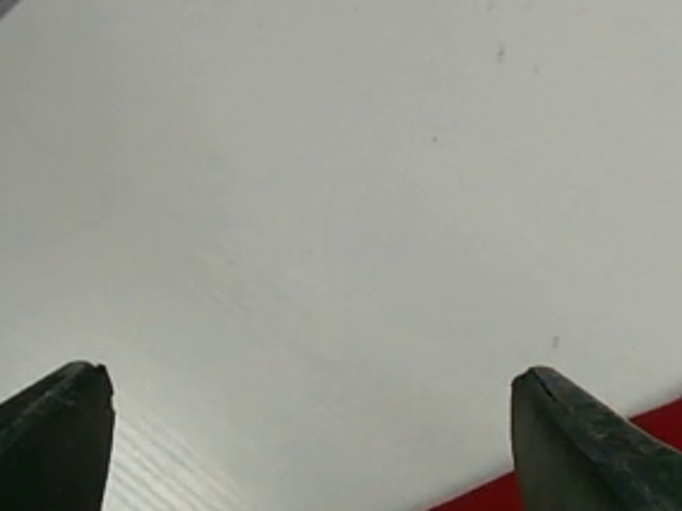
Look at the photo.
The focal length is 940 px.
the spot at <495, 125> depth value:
442 millimeters.
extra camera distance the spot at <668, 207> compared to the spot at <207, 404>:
73 millimeters.
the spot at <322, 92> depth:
430 millimeters.
